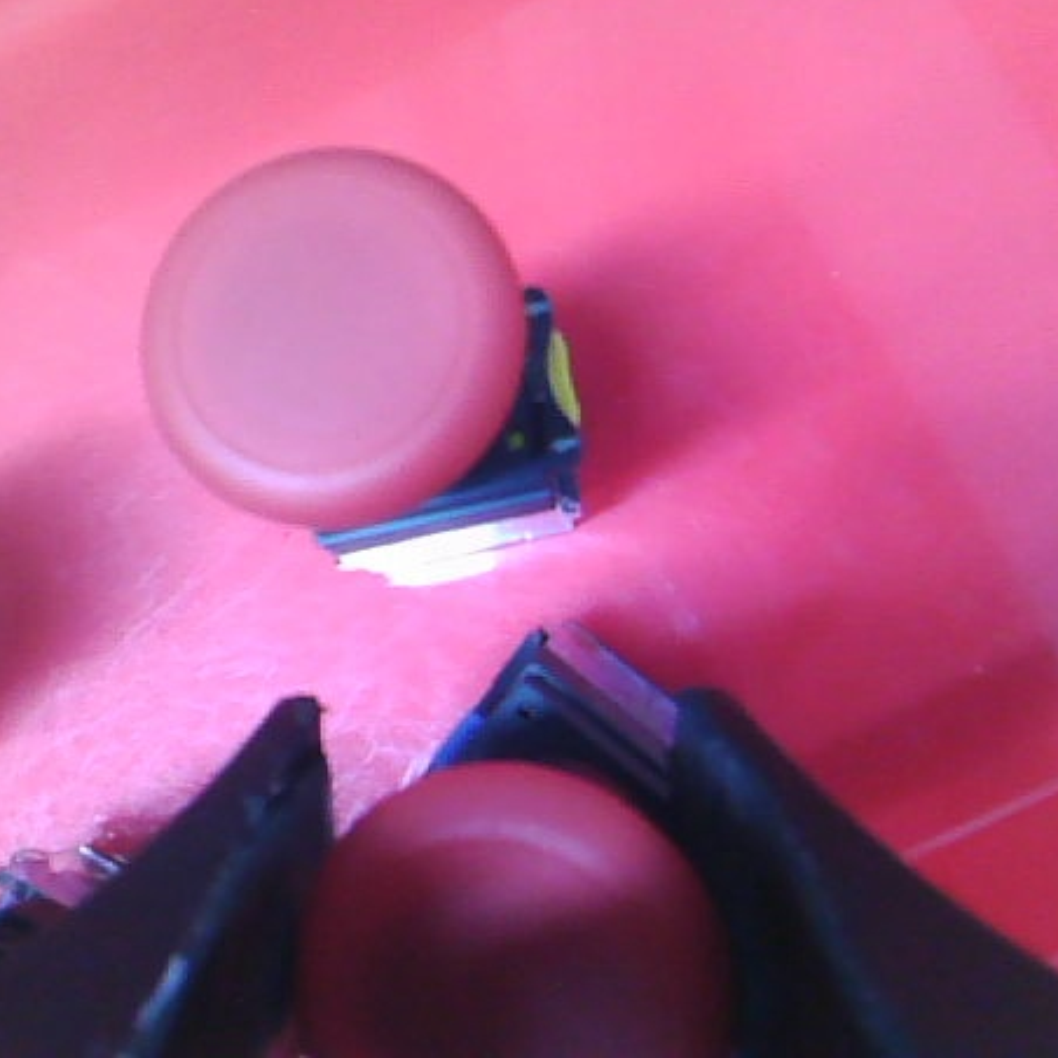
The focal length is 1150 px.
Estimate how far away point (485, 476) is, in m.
0.144
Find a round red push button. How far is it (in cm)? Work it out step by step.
Location: (518, 921)
Edges: (312, 910), (710, 910)
Apparent span = 710 − 312 = 398 px
Actual span ≈ 3.2 cm
Distance = focal length × actual span ÷ apparent span = 1150 × 3.2 ÷ 398 = 9.2 cm
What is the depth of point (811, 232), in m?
0.189
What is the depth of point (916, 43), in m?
0.193
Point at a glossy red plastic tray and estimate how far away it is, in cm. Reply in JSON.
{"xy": [881, 242], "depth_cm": 18.7}
